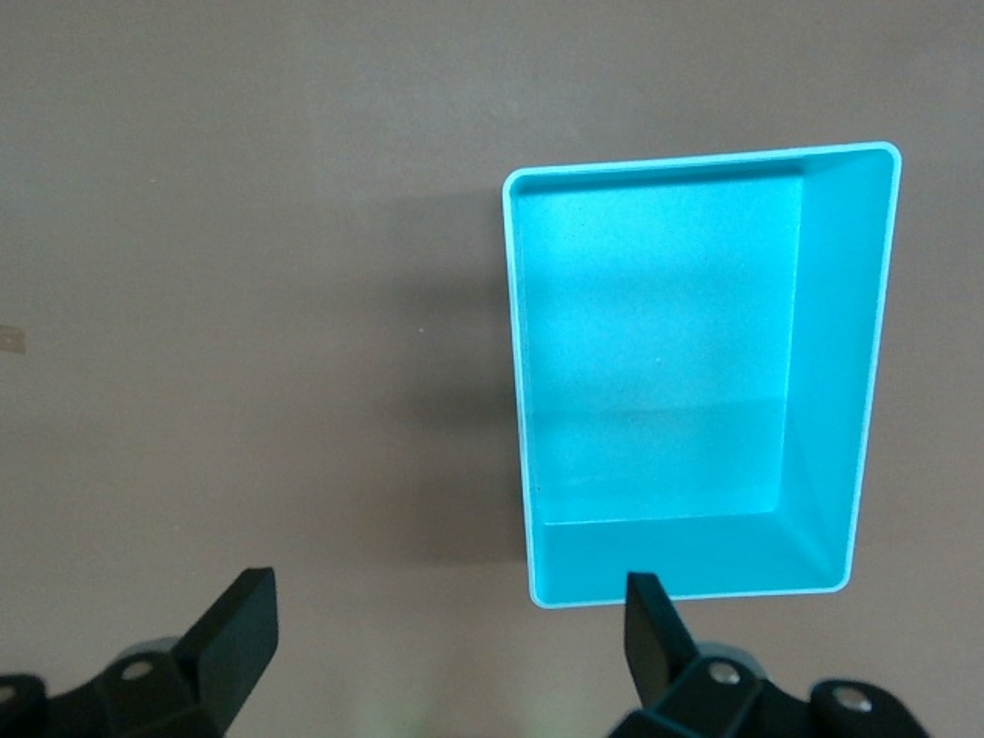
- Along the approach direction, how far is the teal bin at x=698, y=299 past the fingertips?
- 32.6 centimeters
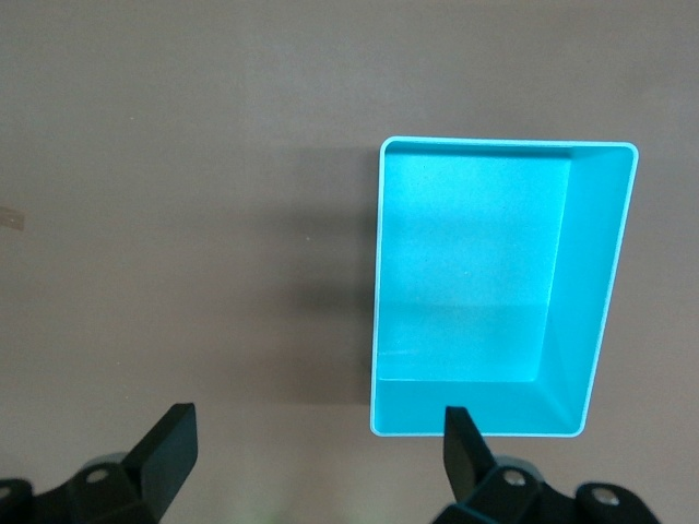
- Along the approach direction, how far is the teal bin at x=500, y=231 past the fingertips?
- 35.2 centimeters
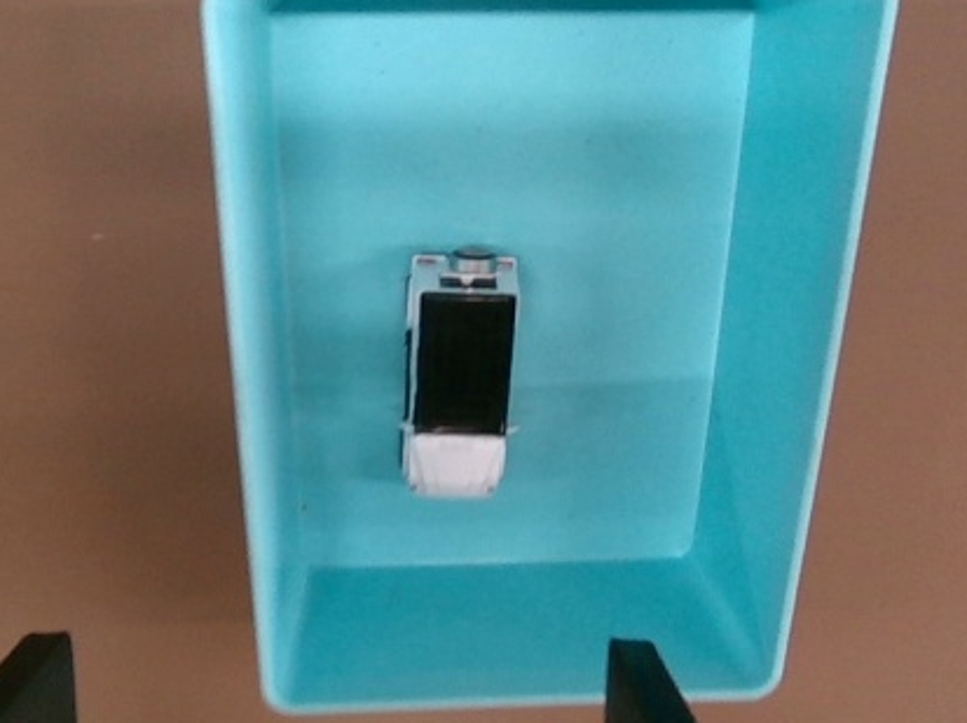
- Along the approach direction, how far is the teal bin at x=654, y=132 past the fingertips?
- 27.3 centimeters
